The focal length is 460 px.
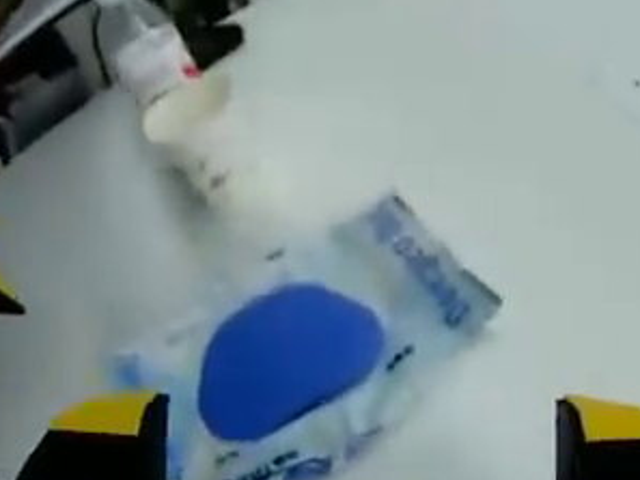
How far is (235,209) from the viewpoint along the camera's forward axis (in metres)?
0.334

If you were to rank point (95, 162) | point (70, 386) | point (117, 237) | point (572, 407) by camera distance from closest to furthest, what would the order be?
point (572, 407) < point (70, 386) < point (117, 237) < point (95, 162)

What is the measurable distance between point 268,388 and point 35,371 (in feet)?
0.678

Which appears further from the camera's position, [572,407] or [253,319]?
[253,319]

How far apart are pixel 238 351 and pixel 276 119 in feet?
0.711

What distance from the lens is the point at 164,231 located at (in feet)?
1.130

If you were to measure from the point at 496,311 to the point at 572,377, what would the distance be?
0.178ft

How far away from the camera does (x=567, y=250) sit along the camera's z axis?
236mm

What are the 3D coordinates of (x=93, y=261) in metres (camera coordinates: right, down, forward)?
(-0.189, 0.022, 0.349)

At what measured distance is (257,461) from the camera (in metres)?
0.214

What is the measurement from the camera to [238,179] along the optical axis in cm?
31.2

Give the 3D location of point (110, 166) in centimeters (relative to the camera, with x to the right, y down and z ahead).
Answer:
(-21.5, -6.9, 42.8)

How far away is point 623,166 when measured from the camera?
0.829 ft

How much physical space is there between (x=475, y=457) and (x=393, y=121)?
249mm

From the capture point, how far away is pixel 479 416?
20.2 centimetres

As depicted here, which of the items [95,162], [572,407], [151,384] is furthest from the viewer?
[95,162]

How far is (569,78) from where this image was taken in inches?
12.36

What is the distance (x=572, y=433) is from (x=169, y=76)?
1.073ft

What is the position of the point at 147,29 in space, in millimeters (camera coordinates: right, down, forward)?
(-129, -150, 290)

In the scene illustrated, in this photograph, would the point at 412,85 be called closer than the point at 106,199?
Yes

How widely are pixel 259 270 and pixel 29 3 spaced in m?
0.649

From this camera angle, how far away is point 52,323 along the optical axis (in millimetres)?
322

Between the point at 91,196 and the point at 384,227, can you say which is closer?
the point at 384,227
